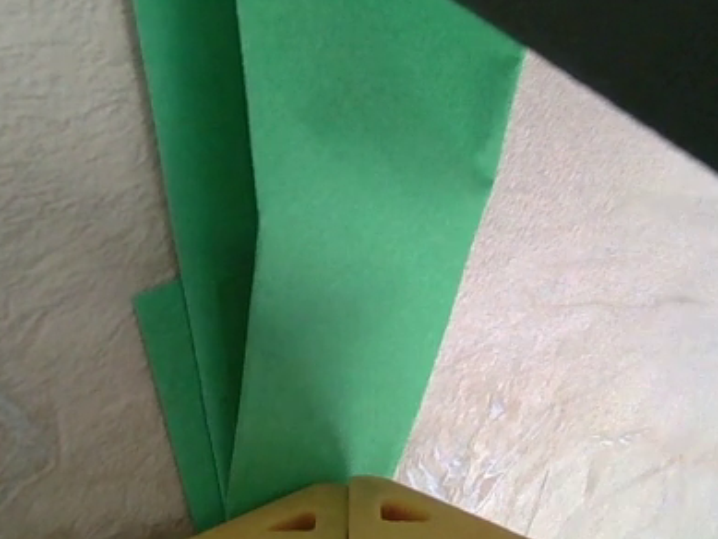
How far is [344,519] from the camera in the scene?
81 millimetres

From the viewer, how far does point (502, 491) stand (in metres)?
0.131

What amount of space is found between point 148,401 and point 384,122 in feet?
0.139

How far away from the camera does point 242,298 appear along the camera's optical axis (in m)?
0.081

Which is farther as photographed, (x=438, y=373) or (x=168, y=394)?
(x=438, y=373)

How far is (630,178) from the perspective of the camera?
0.146 m

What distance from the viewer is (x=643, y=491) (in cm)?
18.2

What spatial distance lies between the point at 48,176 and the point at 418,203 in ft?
0.157

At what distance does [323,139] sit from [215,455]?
38 mm

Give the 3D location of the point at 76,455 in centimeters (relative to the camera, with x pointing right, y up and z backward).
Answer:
(-2.8, -1.8, -7.0)

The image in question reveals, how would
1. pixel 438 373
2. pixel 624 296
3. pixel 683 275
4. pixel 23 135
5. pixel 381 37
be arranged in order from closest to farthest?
pixel 23 135, pixel 381 37, pixel 438 373, pixel 624 296, pixel 683 275

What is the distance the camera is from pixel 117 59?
6.6 cm

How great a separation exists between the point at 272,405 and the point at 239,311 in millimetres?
12

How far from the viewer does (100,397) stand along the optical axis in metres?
0.071

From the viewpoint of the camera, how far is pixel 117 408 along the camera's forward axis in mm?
72

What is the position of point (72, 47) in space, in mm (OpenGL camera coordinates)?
(-25, 20, -62)

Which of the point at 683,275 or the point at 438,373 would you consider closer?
the point at 438,373

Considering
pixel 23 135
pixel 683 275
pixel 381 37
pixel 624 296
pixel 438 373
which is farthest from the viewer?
pixel 683 275

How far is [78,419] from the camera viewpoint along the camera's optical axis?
0.228ft

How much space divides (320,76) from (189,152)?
18mm

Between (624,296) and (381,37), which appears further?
(624,296)

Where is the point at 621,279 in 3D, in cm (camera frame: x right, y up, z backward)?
(5.4, -0.2, -15.1)

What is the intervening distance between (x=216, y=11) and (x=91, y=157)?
0.77 inches
